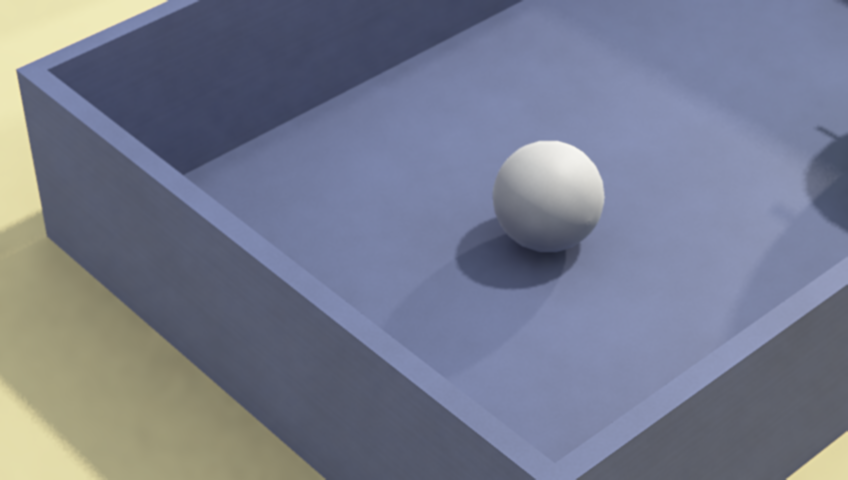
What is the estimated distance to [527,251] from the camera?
25.45 inches

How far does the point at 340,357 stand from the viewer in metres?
0.521

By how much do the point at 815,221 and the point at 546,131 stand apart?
0.365 feet

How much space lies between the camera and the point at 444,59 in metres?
0.740

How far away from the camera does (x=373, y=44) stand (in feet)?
2.362

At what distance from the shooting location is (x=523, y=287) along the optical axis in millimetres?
632

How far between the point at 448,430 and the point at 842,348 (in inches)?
5.28

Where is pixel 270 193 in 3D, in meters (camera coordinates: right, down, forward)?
(-0.058, -0.018, 0.673)

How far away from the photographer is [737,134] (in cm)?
69.9

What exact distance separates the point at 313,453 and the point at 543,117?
20.2 cm

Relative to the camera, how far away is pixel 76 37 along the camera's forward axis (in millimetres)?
759

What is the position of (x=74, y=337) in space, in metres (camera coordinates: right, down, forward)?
(-0.121, 0.034, 0.618)

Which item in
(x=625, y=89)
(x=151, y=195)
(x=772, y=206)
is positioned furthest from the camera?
(x=625, y=89)

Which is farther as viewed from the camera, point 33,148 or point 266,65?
point 266,65

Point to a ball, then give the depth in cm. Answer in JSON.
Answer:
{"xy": [548, 196], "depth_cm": 61.9}

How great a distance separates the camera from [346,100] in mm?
718

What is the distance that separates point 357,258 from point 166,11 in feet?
0.366

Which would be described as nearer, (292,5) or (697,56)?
(292,5)
